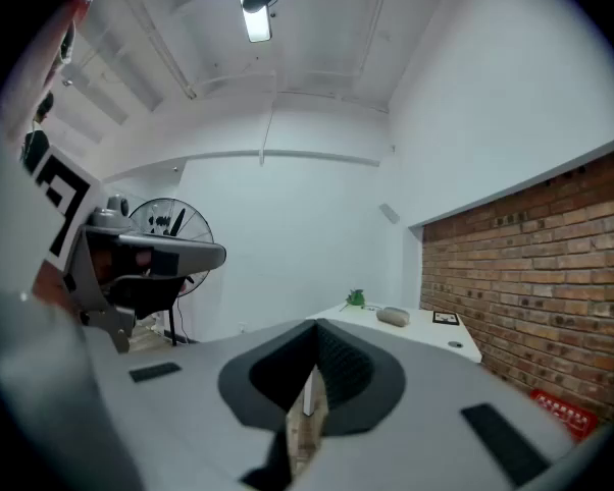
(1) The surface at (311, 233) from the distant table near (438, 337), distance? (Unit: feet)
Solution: 3.9 ft
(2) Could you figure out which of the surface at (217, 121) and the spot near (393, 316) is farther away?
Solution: The surface at (217, 121)
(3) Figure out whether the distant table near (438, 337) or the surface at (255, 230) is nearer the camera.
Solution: The distant table near (438, 337)
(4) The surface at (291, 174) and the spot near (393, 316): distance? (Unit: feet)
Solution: 4.8 ft
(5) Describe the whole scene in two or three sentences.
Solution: A wide-angle camera looks out over a grey gripper with dark fingertips in a tall, white-walled room. Ahead is a white table holding a small green object, a greyish-brown rounded object and a black-and-white square marker. A brick wall runs along the right, while a large round fan stands on the left and a light hangs from the ceiling.
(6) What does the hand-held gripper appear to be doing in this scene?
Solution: It seems to be approaching a white table with a few objects on it, perhaps to pick one up.
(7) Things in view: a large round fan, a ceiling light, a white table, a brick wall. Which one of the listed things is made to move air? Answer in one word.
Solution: Fan
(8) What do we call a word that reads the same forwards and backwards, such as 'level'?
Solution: A word that reads the same in both directions is called a palindrome.
